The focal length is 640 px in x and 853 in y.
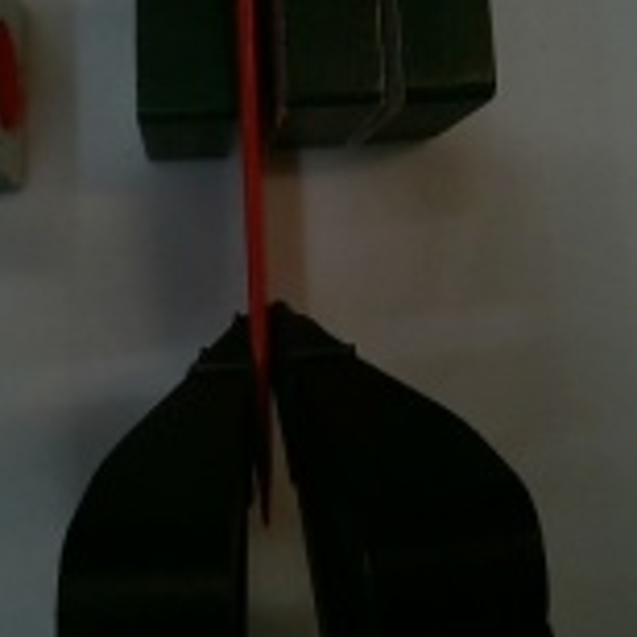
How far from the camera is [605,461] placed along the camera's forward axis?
0.549 ft

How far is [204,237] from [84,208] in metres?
0.030

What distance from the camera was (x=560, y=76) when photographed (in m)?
0.168

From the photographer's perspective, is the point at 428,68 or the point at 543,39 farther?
the point at 543,39

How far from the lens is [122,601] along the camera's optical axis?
70 millimetres

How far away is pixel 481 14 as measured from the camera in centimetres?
12.1

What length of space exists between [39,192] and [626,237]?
14.9cm

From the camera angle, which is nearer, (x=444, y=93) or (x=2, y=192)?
(x=444, y=93)

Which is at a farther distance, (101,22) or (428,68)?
(101,22)

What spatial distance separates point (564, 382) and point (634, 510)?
2.9 cm

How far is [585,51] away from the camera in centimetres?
16.9

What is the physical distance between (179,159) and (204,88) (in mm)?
36

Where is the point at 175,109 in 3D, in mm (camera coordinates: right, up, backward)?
(-27, 30, -116)

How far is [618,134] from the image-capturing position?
0.170m

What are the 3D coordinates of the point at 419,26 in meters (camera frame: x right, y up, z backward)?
(0.019, 0.041, -0.119)

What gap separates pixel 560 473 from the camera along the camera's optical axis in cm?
16.6

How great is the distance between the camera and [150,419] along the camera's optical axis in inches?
3.77

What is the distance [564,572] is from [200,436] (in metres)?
0.111

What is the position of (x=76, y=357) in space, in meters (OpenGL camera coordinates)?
(-0.059, -0.007, -0.152)

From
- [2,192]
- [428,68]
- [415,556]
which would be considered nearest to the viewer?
[415,556]

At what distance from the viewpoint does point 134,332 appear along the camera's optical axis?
0.154 meters

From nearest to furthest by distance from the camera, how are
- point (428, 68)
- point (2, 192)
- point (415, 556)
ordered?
point (415, 556)
point (428, 68)
point (2, 192)
